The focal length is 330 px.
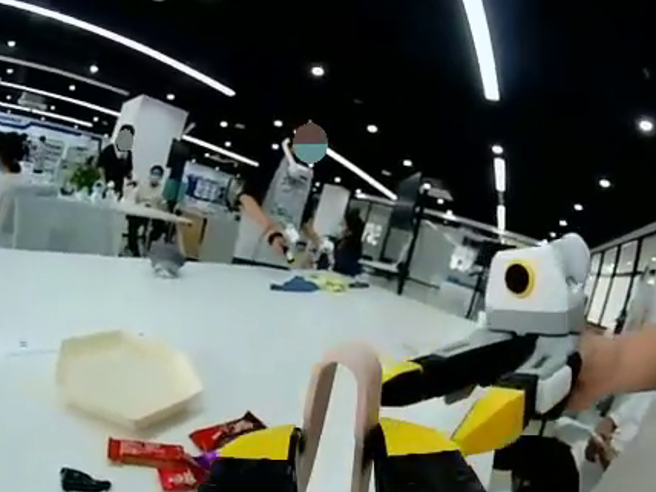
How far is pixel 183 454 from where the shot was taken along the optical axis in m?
0.257

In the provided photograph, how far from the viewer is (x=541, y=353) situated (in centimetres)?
17.2

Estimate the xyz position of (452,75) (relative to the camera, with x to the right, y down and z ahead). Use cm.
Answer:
(123.0, -172.3, 276.1)

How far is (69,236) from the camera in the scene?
96.2 cm

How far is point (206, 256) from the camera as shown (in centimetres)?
464.2

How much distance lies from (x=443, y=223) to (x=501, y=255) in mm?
5848

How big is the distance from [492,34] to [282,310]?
221.4 centimetres

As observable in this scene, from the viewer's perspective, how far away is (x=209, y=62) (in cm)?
352.8

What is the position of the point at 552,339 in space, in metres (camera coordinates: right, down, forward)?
(0.158, 0.062, 0.182)

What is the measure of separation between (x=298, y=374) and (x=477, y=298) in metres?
4.420

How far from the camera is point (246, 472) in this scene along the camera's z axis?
0.070 meters

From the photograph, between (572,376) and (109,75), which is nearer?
(572,376)

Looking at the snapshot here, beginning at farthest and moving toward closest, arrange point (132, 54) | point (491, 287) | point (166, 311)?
1. point (132, 54)
2. point (166, 311)
3. point (491, 287)

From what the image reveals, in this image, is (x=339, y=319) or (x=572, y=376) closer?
(x=572, y=376)

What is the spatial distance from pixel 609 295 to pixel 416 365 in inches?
237.39

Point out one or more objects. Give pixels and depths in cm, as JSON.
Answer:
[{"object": "beige hexagonal container", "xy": [129, 379], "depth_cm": 35.6}]

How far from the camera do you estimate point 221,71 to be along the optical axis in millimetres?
3781

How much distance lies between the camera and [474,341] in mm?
222
